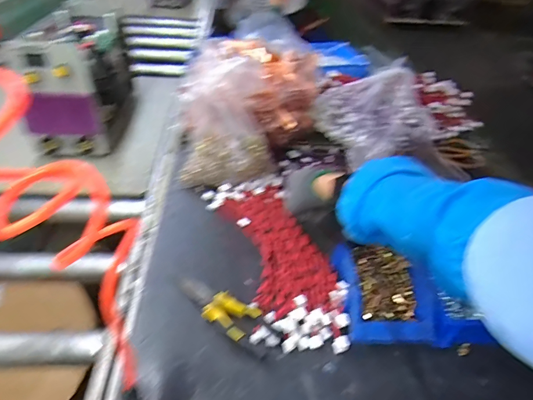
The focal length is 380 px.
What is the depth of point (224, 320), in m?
0.542
